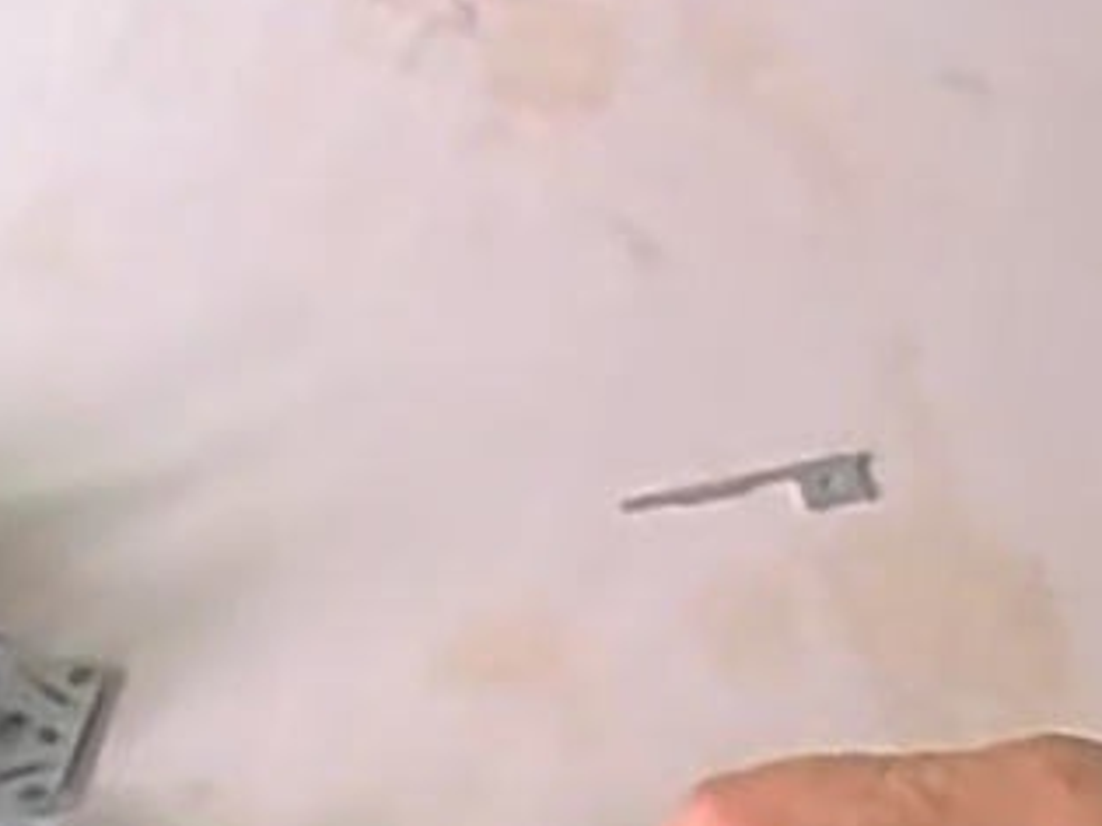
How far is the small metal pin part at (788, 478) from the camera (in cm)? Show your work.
Opposite edges: (623, 515), (876, 470)
Real span ~ 4.5 cm
Span in pixels = sqrt((876 - 623)**2 + (515 - 470)**2) = 257 px
Focal length ~ 2520 px
Distance from the camera = focal length * real span / span in pixels = 2520 * 4.5 / 257 = 44.1 cm
